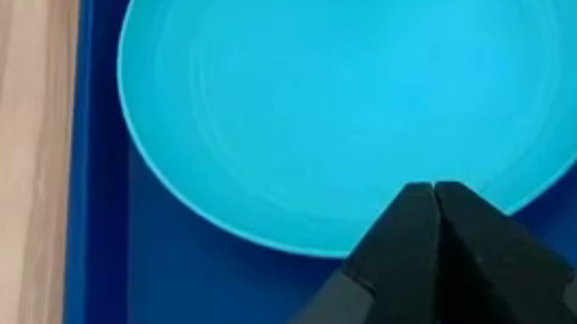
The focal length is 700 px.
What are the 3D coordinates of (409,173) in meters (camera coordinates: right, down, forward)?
(0.056, 0.005, 0.322)

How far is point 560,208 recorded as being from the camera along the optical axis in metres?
0.31

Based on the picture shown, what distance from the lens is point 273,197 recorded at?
329 mm

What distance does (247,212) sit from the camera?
31.8cm

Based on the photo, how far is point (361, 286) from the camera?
0.07 m

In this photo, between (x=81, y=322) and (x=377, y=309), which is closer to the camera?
(x=377, y=309)

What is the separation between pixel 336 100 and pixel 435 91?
0.05 m

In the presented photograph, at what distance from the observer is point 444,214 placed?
0.297 ft

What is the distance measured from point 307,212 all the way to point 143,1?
147 millimetres

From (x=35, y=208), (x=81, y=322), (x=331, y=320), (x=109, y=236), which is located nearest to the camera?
(x=331, y=320)

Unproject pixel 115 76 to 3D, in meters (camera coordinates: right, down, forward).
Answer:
(-0.092, -0.047, 0.387)

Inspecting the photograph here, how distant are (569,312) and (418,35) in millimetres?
307

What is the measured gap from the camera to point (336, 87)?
35.4cm

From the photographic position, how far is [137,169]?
1.211 ft

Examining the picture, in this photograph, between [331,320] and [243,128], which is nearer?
[331,320]

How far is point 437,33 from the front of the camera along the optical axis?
0.35m

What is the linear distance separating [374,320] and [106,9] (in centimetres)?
37.3

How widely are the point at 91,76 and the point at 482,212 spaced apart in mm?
314

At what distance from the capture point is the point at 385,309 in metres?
0.07

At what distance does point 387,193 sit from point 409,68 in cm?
7.1

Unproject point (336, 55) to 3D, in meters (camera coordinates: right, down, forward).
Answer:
(0.025, -0.056, 0.363)

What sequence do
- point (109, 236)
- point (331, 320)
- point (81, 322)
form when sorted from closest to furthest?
point (331, 320), point (81, 322), point (109, 236)

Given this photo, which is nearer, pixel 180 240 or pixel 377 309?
pixel 377 309
